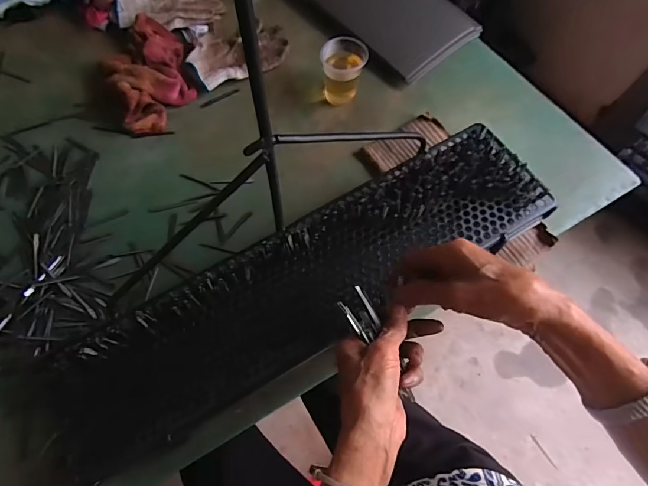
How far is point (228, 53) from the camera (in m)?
0.642
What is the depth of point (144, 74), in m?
0.603
